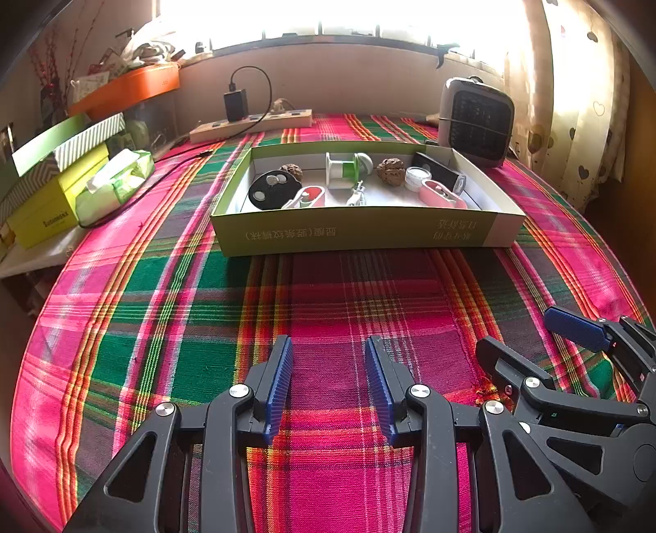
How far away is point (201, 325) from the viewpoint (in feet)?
0.449

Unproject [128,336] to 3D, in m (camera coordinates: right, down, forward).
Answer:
(-0.133, 0.039, 0.128)

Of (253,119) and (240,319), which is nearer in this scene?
(240,319)

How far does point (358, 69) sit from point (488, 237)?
0.546m

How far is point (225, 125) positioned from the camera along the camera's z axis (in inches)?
15.76

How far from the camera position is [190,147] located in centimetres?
39.6

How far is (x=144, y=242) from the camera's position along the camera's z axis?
0.635 feet

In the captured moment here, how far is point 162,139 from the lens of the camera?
1.438 ft

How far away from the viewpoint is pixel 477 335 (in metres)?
0.128

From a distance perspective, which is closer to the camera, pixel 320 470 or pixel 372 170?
pixel 320 470

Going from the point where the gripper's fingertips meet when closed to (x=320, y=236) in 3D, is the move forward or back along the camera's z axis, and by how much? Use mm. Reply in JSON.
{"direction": "forward", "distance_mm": 31}

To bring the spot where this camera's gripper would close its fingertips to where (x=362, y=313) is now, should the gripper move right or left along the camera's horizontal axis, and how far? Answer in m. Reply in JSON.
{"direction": "right", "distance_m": 0.020}

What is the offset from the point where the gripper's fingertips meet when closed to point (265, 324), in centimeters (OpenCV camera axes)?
(-3.4, -0.9, 0.7)

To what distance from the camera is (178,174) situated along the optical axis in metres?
0.293

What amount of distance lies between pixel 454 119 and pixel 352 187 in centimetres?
21.5

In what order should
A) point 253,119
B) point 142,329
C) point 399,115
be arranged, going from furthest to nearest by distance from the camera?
point 399,115 > point 253,119 > point 142,329

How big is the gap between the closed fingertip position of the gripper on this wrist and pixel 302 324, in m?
0.017

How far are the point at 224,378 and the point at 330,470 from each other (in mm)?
69

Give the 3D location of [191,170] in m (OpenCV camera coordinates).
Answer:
(-0.194, -0.154, 0.300)

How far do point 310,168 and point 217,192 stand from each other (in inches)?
4.23

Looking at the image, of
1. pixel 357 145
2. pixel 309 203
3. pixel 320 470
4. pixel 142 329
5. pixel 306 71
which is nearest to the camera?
pixel 320 470

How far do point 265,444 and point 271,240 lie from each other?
0.125m

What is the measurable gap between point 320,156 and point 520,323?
0.808 ft

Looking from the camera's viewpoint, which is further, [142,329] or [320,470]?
[142,329]

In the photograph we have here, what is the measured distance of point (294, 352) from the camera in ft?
0.413

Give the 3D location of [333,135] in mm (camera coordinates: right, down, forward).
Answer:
(12, -239, 373)

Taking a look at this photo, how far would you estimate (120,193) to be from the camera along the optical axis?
0.767ft
